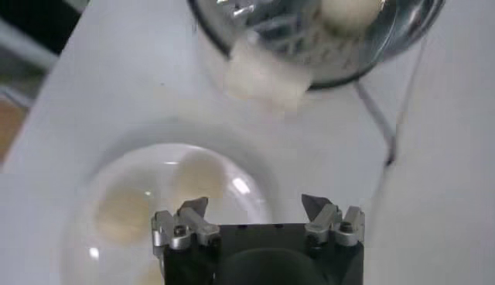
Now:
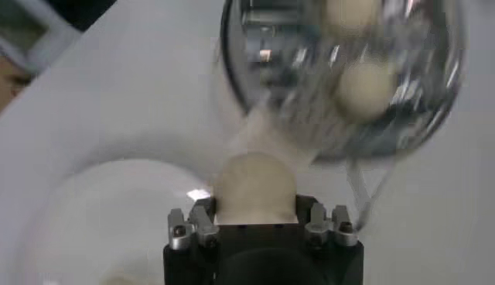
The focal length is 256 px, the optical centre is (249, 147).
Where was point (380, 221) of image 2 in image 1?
[411, 152]
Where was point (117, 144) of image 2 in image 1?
[125, 139]
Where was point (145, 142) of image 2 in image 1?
[150, 131]
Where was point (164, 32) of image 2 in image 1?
[139, 21]
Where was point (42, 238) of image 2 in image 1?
[82, 241]
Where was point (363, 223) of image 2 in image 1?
[393, 155]
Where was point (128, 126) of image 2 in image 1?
[130, 120]
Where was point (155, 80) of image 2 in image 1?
[144, 70]
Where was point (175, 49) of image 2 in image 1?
[154, 34]
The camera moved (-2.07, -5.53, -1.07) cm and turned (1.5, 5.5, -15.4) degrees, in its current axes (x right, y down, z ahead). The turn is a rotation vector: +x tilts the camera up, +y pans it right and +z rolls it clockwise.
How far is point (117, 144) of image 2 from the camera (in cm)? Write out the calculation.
In image 1: (125, 139)
Lens distortion: small
Corrected for the turn = (125, 139) rotated by (-1.5, -5.5, 15.4) degrees = (100, 108)
Disparity in y = 108 − 144 = -36 px
Pixels from centre = 108 − 147 = -39 px
Depth = (focal length × move down − pixels from centre × move ahead) ÷ disparity = (256 × (-5.53) − (-39) × (-1.07)) ÷ (-36) = (-1415.68 − 41.73) ÷ (-36) = -1457.41 ÷ (-36) = 40.5 cm
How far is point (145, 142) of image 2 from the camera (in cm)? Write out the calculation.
In image 1: (150, 131)
Lens distortion: small
Corrected for the turn = (150, 131) rotated by (-1.5, -5.5, 15.4) degrees = (129, 107)
Disparity in y = 107 − 142 = -35 px
Pixels from centre = 107 − 147 = -40 px
Depth = (focal length × move down − pixels from centre × move ahead) ÷ disparity = (256 × (-5.53) − (-40) × (-1.07)) ÷ (-35) = (-1415.68 − 42.8) ÷ (-35) = -1458.48 ÷ (-35) = 41.7 cm
